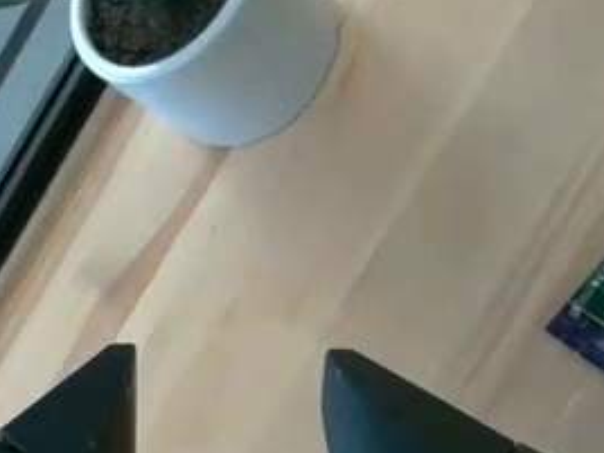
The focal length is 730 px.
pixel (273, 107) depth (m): 0.319
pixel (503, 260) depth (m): 0.277
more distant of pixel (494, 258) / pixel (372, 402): pixel (494, 258)
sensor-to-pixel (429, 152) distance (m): 0.302
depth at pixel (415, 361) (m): 0.279
